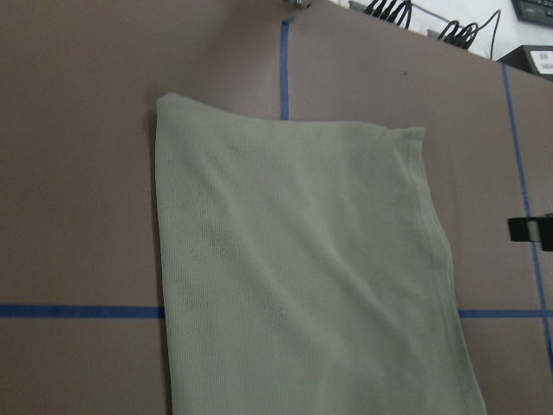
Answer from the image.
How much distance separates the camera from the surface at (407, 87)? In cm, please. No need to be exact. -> I'd estimate 55 centimetres.
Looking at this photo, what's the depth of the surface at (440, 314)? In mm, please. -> Looks like 470 millimetres.
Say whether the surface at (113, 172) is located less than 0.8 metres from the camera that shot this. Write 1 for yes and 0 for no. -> 1
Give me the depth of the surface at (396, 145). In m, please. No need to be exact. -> Estimated at 0.51 metres.
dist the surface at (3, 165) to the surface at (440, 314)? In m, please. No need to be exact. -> It's about 0.46 metres.
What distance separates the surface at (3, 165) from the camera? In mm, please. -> Its depth is about 324 millimetres.
